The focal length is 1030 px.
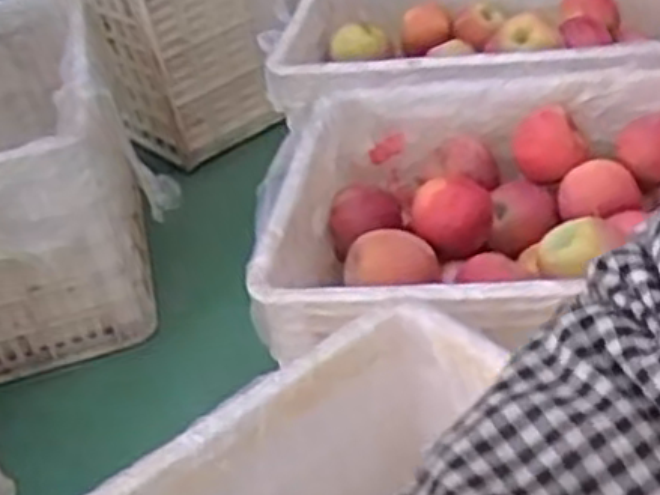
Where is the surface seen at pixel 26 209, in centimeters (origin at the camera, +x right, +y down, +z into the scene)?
(-31.9, -4.0, 110.8)

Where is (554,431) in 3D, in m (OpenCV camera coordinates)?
(0.068, 0.056, 0.309)

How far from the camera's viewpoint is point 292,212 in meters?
0.902

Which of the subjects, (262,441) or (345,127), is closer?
(262,441)

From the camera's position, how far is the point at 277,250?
33.72 inches

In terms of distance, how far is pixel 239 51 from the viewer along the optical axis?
1519 mm

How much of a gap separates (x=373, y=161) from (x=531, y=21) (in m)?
0.296

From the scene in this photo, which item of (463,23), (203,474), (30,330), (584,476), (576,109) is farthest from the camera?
(463,23)

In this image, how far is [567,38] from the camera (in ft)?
4.036

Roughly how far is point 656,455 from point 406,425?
496 mm

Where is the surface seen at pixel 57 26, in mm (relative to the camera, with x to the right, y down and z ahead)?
(-372, -304, 1436)

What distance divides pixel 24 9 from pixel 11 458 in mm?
631

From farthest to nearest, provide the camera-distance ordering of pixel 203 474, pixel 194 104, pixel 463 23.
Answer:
1. pixel 194 104
2. pixel 463 23
3. pixel 203 474

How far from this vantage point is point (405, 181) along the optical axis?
1.087 m

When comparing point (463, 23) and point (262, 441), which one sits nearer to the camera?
point (262, 441)

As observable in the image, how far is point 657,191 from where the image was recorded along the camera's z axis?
3.202 ft

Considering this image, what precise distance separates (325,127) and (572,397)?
0.711m

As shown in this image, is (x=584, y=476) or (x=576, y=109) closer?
(x=584, y=476)

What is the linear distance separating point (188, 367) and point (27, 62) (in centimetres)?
52.1

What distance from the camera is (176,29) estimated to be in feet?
4.696

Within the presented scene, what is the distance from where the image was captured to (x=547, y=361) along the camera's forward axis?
0.333 metres

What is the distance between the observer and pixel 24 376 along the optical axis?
1.233 m

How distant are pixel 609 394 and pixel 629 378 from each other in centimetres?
1.2
